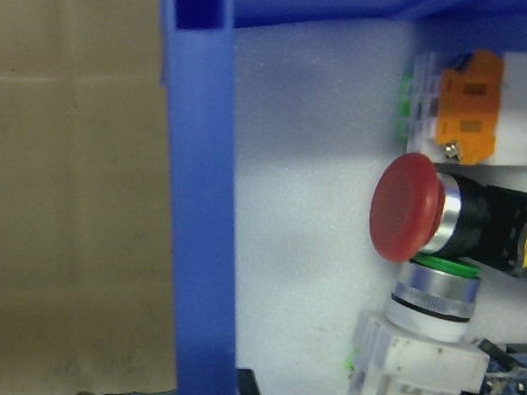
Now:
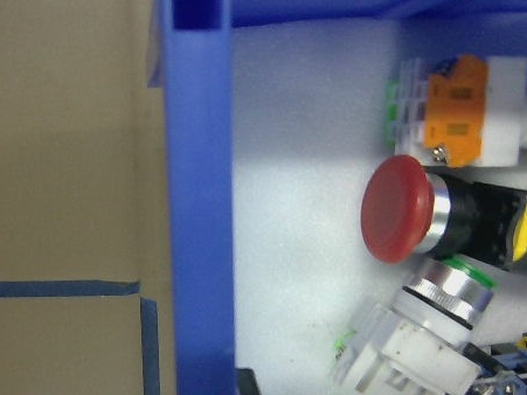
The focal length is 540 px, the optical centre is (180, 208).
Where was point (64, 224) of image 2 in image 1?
out of view
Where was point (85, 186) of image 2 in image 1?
out of view
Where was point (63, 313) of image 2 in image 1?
out of view
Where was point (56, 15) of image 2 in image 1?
out of view
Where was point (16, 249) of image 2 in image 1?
out of view
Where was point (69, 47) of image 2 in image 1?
out of view
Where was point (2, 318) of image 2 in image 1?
out of view
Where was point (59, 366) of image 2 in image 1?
out of view
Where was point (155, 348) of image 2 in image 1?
out of view
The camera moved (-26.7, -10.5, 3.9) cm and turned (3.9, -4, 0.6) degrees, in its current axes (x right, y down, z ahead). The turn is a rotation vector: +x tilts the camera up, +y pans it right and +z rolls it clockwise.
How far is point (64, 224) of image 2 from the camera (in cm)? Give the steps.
Same point in image 1: out of view, so can't triangulate
Depth ≈ 31.6 cm
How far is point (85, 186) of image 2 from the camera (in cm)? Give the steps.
Same point in image 1: out of view, so can't triangulate
Depth ≈ 31.2 cm
